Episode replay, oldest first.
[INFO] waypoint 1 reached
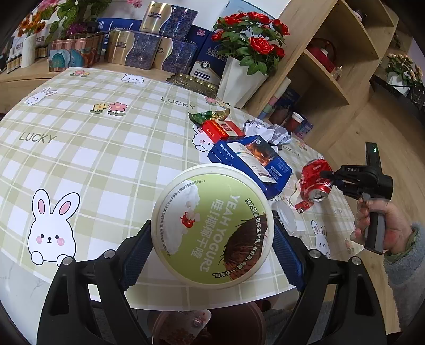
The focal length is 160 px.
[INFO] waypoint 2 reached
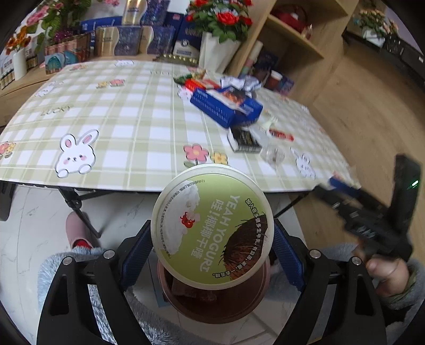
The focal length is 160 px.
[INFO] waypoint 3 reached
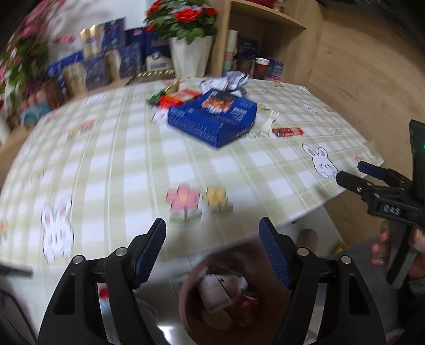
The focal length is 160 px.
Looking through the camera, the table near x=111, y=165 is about 22.4cm away.
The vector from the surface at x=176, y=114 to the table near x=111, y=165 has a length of 14.1cm.
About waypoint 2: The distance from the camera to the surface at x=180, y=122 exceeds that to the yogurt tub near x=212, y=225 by 20.2cm.
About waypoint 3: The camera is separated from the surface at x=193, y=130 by 26.5cm.
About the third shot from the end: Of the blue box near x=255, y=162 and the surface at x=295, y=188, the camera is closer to the blue box near x=255, y=162.
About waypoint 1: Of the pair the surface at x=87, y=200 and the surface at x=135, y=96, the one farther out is the surface at x=135, y=96.
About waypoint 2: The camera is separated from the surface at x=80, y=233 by 43.2cm.
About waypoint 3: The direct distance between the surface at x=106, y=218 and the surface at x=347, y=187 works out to 29.3cm.
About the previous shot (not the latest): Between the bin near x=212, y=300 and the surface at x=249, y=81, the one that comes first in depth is the bin near x=212, y=300.
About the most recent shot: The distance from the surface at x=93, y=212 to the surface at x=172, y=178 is 12.2cm.
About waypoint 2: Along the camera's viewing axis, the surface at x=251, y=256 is 9.2cm out.
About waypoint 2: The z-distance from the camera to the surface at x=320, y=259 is 6.3cm.
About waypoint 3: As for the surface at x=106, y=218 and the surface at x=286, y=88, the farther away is the surface at x=286, y=88.
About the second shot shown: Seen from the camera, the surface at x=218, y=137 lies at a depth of 30.7cm.
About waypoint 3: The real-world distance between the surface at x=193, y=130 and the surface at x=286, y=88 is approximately 57.2cm.
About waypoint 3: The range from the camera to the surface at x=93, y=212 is 17.1cm.
